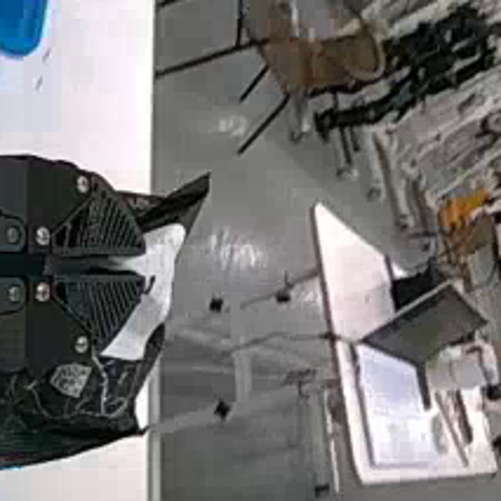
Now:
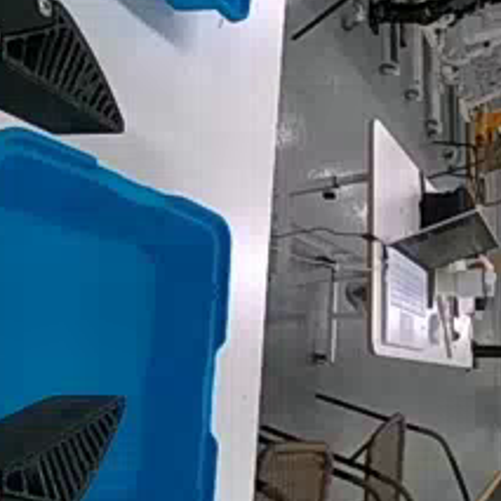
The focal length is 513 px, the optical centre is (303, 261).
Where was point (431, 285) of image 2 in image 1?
[424, 382]
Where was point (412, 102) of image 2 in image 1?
[377, 201]
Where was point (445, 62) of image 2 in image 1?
[402, 159]
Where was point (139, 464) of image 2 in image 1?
out of view
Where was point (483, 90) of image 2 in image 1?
[446, 179]
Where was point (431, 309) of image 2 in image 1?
[430, 410]
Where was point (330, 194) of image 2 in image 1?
[284, 297]
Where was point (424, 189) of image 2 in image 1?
[392, 275]
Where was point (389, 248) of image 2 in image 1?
[358, 346]
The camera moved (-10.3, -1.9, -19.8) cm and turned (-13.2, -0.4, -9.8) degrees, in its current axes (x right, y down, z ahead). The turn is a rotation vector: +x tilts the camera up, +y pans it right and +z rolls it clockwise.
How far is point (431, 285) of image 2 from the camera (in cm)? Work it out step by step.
Match in image 1: (424, 382)
Lens distortion: small
With the camera's turn undone = (424, 382) rotated by (13.2, 0.4, 9.8) degrees = (412, 281)
Disparity in x = 412 − 431 = -19 px
Pixels from centre = 412 − 303 = 109 px
Depth = (focal length × move right − pixels from centre × move ahead) / disparity = (513 × (-10.3) − 109 × (-19.8)) / (-19) = (-5283.9 − (-2158.2)) / (-19) = -3125.7 / (-19) = 164.5 cm
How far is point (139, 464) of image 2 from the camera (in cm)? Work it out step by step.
Match in image 1: out of view, so can't triangulate
Estimated depth ≈ 46.3 cm
